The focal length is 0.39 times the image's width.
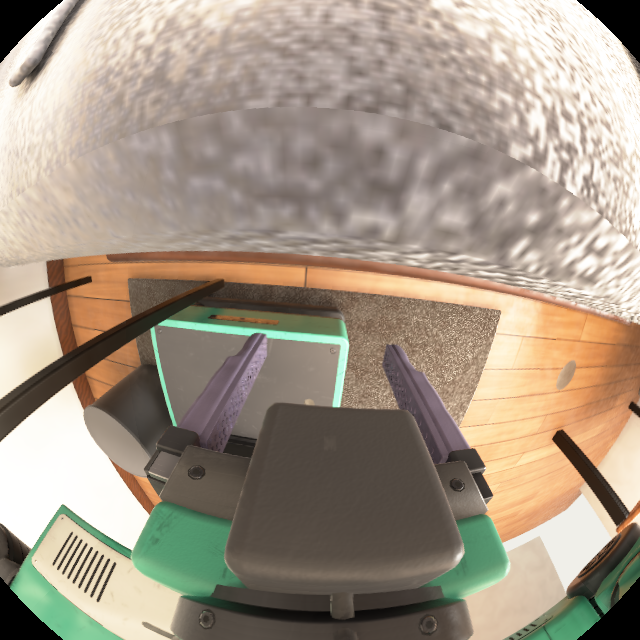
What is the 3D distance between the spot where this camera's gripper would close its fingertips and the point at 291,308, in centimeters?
38.4

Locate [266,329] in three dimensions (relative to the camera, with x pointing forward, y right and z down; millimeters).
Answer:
(414, -91, 16)

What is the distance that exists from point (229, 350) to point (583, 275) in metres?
0.467

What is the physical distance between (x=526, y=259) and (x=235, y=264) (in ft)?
2.081

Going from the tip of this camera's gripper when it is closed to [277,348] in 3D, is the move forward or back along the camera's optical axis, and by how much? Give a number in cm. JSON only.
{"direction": "forward", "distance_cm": 25.3}

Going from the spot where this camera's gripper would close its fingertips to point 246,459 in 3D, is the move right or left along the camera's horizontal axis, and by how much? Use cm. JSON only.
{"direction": "left", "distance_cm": 2.3}

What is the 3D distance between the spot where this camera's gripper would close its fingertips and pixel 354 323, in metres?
0.480

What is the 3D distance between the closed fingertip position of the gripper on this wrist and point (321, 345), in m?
0.250

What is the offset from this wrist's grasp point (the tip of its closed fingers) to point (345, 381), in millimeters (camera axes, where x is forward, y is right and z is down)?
(529, 70, 157)

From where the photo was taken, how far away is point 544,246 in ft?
0.210

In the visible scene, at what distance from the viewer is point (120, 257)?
39.5 centimetres

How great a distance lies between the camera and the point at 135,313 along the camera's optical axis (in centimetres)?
64.9

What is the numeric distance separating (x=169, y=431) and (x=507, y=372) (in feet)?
3.216

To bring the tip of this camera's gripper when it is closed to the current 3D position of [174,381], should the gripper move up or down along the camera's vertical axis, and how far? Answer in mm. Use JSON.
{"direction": "down", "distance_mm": 111}

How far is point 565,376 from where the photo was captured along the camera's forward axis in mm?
713

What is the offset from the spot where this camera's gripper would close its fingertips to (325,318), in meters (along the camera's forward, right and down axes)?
(0.329, 0.007, -0.024)

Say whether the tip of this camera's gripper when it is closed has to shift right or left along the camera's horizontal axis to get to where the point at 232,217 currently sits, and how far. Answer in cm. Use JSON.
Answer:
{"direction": "left", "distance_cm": 3.3}

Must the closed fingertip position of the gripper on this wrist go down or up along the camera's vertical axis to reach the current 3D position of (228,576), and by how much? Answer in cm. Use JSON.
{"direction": "down", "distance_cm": 2.6}

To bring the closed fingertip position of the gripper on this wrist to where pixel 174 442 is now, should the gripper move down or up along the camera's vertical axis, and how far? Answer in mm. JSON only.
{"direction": "down", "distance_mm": 19}

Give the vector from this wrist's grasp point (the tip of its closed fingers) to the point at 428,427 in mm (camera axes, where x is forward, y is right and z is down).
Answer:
(-81, 39, 22)
